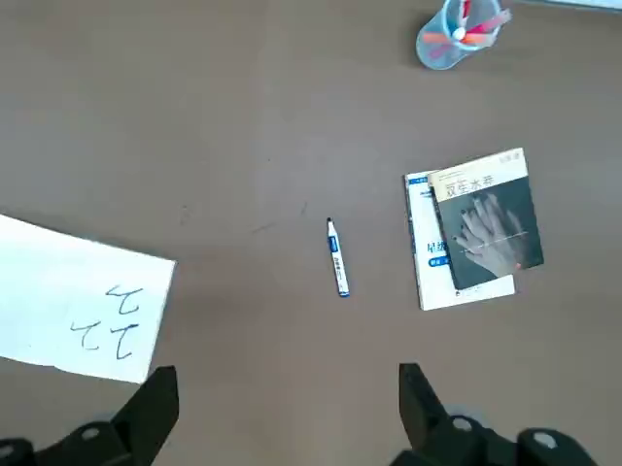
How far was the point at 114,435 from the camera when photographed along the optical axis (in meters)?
0.10

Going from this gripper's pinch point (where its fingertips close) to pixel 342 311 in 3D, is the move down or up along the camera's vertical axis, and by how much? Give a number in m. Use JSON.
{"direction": "down", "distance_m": 0.078}

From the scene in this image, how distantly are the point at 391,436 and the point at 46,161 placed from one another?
74.3 centimetres

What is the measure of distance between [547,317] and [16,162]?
941 mm

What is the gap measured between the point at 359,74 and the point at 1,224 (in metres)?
0.61

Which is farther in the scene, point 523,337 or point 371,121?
point 523,337

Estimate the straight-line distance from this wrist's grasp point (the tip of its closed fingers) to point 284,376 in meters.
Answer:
0.53

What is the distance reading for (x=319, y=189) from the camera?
0.63 meters

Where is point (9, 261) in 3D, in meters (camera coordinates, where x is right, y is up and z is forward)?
(-0.471, -0.042, 0.581)

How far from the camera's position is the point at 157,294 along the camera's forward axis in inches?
24.03

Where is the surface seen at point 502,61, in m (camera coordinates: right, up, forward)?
(0.330, 0.300, 0.646)

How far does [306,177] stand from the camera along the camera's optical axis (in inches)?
24.64

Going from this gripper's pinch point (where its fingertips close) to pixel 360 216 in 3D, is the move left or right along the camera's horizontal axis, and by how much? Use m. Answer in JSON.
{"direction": "right", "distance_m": 0.090}

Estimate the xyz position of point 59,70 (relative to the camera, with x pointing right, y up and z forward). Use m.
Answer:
(-0.388, 0.253, 0.573)

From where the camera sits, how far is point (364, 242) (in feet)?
2.12

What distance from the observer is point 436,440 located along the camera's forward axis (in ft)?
0.30

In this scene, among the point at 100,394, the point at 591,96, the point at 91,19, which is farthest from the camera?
the point at 591,96

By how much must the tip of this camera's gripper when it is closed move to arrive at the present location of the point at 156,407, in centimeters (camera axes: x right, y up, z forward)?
(-4.2, -0.1, -3.5)

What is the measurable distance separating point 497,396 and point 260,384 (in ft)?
1.43

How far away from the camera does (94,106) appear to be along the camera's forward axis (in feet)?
1.91

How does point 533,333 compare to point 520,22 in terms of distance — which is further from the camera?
point 533,333

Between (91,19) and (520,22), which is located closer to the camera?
(91,19)

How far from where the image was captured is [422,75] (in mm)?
633

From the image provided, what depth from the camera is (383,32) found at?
2.034ft

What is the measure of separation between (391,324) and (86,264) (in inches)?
20.26

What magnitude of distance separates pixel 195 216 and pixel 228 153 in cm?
11.6

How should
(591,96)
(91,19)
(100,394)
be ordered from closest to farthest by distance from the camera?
(91,19) → (100,394) → (591,96)
